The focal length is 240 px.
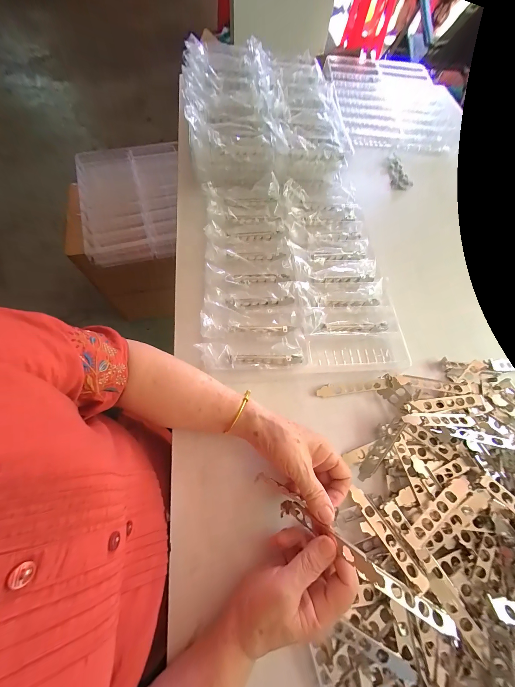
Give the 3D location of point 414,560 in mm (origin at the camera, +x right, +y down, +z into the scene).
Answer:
(190, 262, 287)

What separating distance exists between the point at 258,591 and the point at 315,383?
25.4 centimetres

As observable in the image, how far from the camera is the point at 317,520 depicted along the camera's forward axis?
0.263 metres

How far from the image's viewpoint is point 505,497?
0.312m

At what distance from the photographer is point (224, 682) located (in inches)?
8.66

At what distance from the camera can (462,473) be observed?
330mm

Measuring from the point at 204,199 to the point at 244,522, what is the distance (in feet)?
1.867

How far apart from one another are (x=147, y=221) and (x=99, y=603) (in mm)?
797

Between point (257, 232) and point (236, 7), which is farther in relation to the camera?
point (236, 7)

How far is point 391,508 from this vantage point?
1.016 ft

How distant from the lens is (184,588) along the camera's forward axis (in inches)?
11.28

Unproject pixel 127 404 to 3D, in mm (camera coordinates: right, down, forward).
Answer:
(-181, 86, 332)

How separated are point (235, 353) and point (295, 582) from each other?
0.270 m

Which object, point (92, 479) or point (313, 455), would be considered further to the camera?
point (313, 455)

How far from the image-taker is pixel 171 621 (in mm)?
275

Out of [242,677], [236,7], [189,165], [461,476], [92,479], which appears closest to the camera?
[92,479]

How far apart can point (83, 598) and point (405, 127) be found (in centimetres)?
101.8

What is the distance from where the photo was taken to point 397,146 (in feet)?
2.076

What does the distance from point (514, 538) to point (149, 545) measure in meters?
0.430

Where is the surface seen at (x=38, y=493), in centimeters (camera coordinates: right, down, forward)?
(-14.6, 10.0, 15.8)

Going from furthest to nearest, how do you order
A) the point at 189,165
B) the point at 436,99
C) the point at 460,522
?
the point at 436,99
the point at 189,165
the point at 460,522

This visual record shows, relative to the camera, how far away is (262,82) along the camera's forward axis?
20.11 inches
